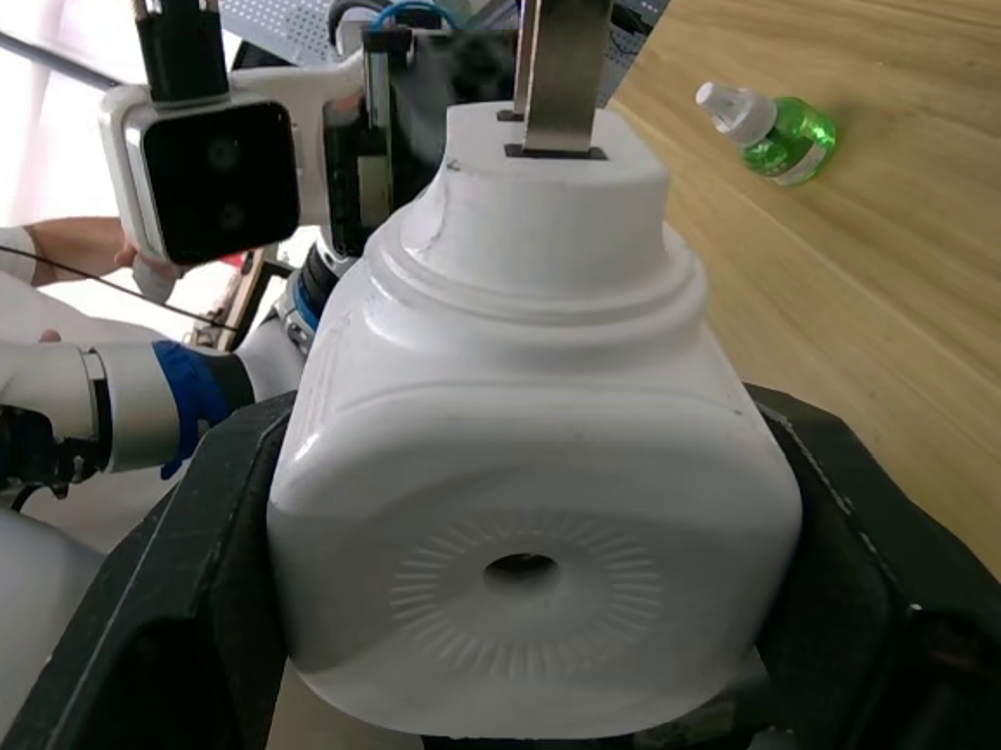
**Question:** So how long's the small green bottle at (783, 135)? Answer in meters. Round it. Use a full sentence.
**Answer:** Tip to tip, the small green bottle at (783, 135) measures about 0.08 m.

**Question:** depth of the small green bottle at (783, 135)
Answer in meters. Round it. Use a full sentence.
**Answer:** The distance between the lens and the small green bottle at (783, 135) is 0.38 m.

